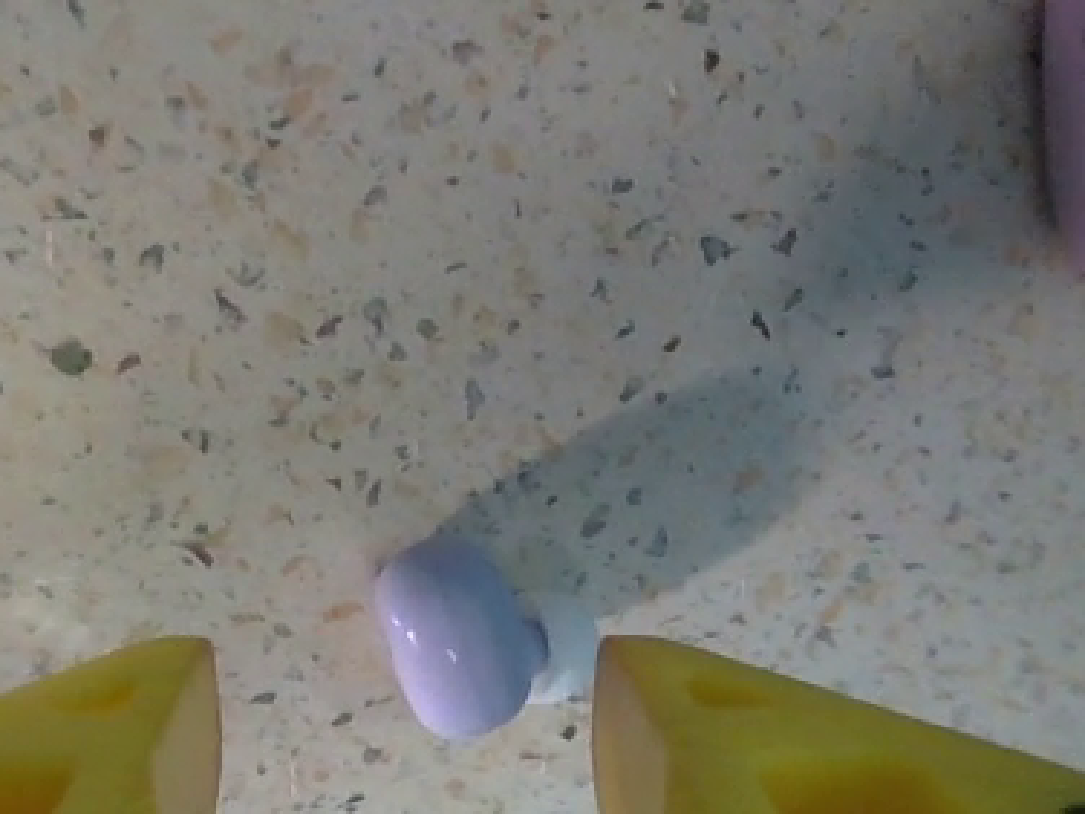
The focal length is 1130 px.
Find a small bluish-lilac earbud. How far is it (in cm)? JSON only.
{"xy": [480, 653], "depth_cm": 11.4}
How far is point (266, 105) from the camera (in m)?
0.107
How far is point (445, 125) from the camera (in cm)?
11.3
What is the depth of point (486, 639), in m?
0.114
